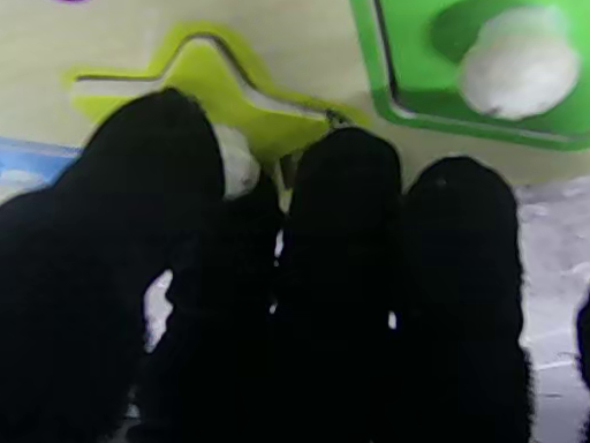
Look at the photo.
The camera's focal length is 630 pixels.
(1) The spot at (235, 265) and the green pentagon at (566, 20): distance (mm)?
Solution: 66
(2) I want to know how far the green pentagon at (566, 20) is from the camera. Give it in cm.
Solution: 8.2
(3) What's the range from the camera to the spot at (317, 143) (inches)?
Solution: 4.2
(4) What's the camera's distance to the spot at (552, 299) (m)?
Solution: 0.185
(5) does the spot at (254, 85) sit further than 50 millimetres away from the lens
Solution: yes
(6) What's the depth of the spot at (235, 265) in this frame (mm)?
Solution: 118
